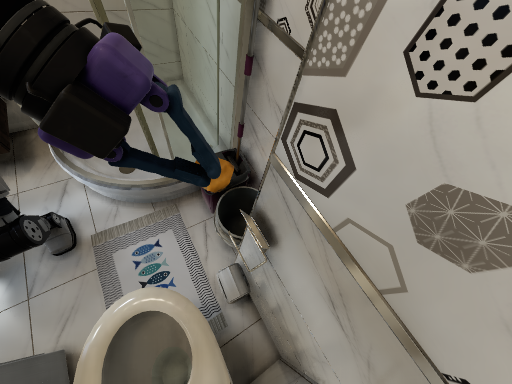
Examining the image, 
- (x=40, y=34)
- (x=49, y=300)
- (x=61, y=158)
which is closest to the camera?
(x=40, y=34)

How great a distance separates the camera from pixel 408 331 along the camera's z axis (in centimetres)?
23.1

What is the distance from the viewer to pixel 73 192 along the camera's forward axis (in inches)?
46.28

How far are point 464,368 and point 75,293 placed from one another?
1.311 m

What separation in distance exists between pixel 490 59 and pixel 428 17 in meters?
0.043

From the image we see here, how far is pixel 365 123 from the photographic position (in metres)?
0.182

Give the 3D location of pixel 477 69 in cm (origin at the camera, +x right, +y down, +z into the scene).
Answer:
(12.5, -6.9, 11.5)

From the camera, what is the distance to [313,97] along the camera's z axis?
0.727 ft

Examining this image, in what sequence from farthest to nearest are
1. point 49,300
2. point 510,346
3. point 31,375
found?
point 49,300 > point 31,375 > point 510,346

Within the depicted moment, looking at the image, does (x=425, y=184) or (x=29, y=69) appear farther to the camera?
(x=425, y=184)

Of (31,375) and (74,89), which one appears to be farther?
(31,375)

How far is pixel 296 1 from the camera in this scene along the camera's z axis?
1.643 feet

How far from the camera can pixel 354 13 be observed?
0.515 feet

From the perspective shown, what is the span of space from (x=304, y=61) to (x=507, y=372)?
31.7 centimetres

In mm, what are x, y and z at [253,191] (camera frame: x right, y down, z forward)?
(-13, -3, 1055)

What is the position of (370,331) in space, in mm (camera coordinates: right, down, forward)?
(163, 199, 291)

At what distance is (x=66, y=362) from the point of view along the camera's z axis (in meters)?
0.826

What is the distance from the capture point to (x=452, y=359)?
196 millimetres

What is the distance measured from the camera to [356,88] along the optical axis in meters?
0.177

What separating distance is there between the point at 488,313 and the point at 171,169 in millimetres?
291

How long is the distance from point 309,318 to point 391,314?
0.276m

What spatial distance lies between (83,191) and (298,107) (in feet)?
4.654

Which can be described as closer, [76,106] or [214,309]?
[76,106]
